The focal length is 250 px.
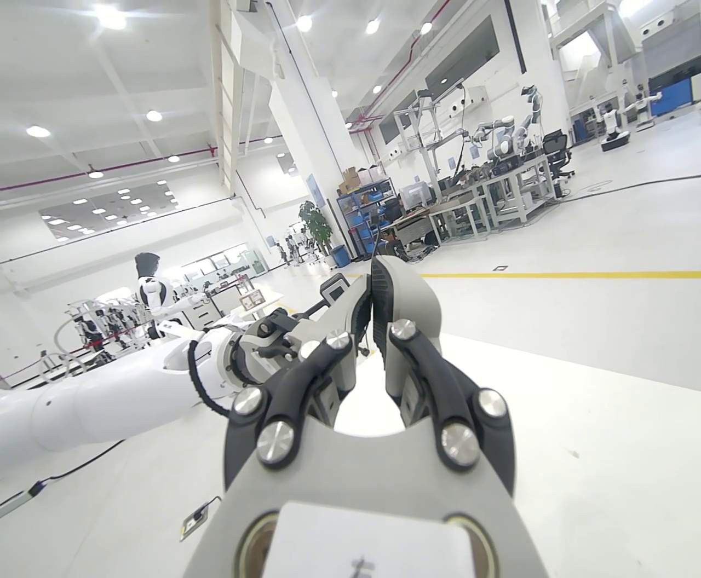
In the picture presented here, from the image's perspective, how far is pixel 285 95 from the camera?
4.073 m

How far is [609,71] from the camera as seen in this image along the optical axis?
14.244 ft

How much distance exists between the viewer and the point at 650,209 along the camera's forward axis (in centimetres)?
240.0

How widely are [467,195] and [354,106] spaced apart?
15.536ft

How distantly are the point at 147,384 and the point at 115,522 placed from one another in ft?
7.219

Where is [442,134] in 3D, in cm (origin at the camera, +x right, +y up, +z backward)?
(133.3, 255.1, -457.3)

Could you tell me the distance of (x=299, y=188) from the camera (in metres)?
6.822

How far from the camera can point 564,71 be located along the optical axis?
4.684 metres

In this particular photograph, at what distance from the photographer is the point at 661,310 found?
4.421ft

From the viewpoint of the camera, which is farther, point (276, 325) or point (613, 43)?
point (613, 43)

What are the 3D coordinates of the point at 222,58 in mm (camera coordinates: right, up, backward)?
(-2611, 3700, -4268)

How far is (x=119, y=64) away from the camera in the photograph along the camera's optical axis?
12.576 ft

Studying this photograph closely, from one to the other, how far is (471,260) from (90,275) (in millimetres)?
7758

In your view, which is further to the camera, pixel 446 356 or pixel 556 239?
pixel 556 239

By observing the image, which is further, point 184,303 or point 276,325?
point 184,303

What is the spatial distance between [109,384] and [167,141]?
7698mm

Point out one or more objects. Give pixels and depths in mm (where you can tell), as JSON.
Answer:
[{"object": "potted plant", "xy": [312, 216], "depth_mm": 5168}, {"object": "zip tie", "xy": [377, 238]}]

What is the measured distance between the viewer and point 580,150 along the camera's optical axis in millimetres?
5169
